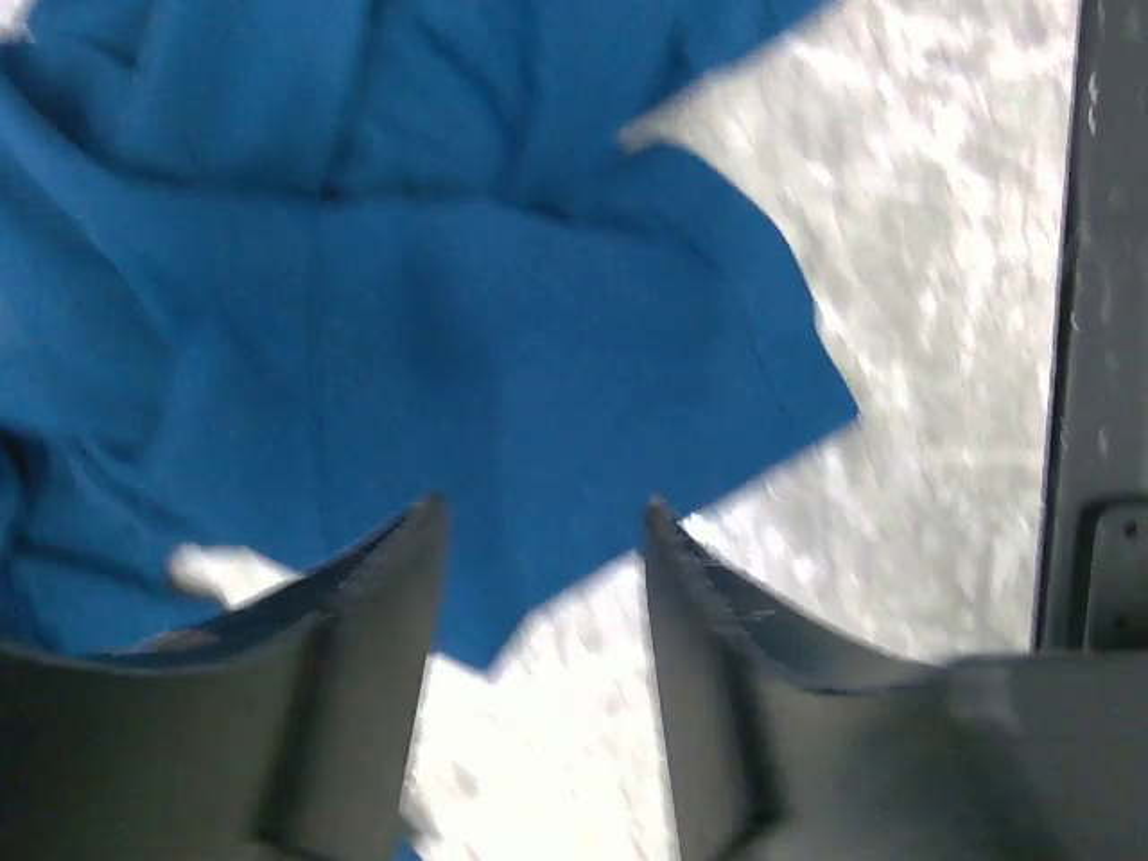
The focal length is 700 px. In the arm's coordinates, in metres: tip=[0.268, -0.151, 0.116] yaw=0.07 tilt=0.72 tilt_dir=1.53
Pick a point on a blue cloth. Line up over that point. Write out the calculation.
Blue cloth: pixel (341, 255)
Spot straight below the gripper: (528, 435)
Offset right in the picture ≈ -0.063 m
Offset up in the picture ≈ 0.063 m
Picture right, in the arm's axes = (cos(yaw), sin(yaw)) = (cos(0.07), sin(0.07)) = (0.998, 0.070)
Picture up, in the arm's axes = (-sin(yaw), cos(yaw)) = (-0.070, 0.998)
Move = offset right × picture right + offset up × picture up = -0.063 × (0.998, 0.070) + 0.063 × (-0.070, 0.998) = (-0.067, 0.058) m
New position = tip + move = (0.268, -0.151) + (-0.067, 0.058) = (0.201, -0.093) m
Distance to move = √((-0.067)² + 0.058²) = 0.089 m
Lined up before the move (within 0.02 m)? 0.089 ≥ 0.02, so no
